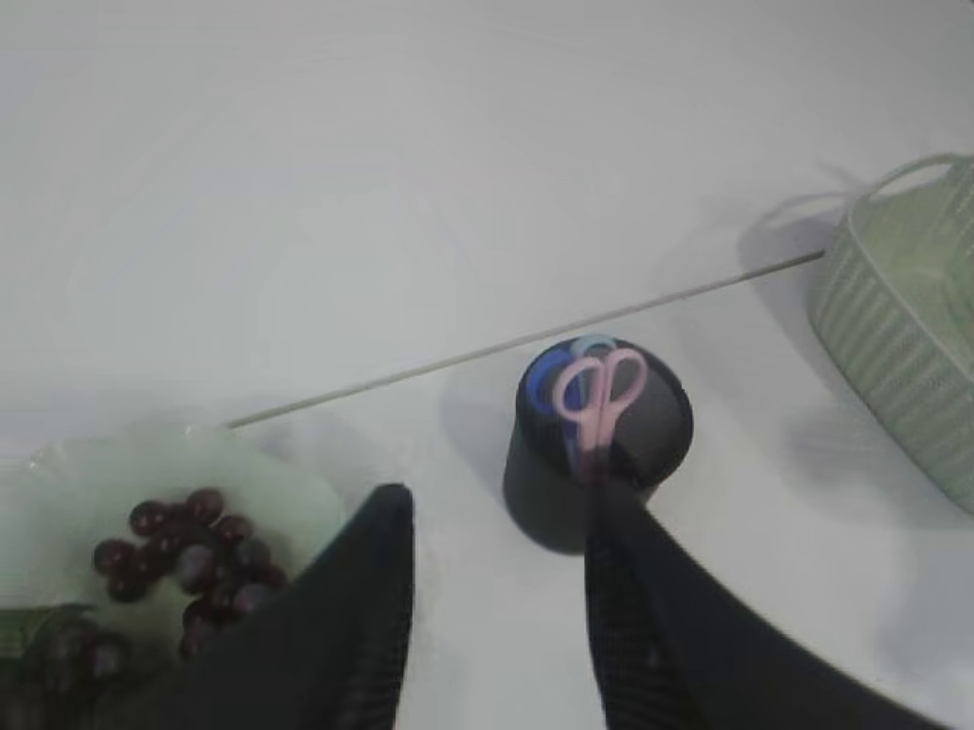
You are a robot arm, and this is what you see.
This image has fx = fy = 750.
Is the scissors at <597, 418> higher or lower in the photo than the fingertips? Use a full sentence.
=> The scissors at <597, 418> is higher in the photo.
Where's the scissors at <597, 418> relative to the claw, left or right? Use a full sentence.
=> Aligning the TCP with the scissors at <597, 418> requires a shift to the right.
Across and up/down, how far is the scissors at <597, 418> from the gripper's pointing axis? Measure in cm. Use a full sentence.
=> In the gripper's frame, pointing the fingers straight at the scissors at <597, 418> calls for a shift of 4.9 cm to the right and 9.4 cm down.
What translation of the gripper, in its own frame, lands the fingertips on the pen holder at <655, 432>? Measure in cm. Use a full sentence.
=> In the gripper's own frame, the offset from the fingertips to the pen holder at <655, 432> is 7.7 cm to the right, 9.9 cm down and 22.1 cm forward.
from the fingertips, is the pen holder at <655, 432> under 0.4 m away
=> yes
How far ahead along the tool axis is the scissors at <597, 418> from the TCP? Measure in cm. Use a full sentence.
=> In the pointing direction, the distance still to close between the jaws and the scissors at <597, 418> is 22.6 cm.
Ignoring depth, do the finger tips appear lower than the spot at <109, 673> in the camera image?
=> No.
